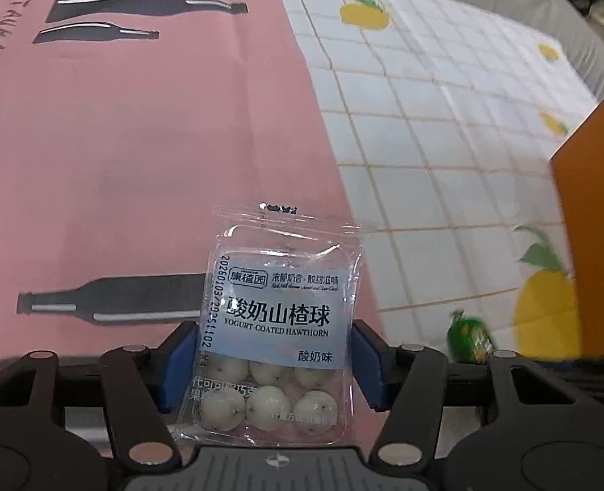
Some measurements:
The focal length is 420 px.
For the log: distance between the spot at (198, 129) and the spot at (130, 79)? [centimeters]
7 cm
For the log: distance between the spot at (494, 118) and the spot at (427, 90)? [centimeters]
7 cm
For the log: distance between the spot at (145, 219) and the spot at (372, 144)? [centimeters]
16 cm
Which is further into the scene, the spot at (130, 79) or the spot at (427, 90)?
The spot at (427, 90)
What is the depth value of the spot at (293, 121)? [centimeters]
27 cm
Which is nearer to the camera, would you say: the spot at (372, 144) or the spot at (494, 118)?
The spot at (372, 144)
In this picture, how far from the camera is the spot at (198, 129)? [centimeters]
24 cm
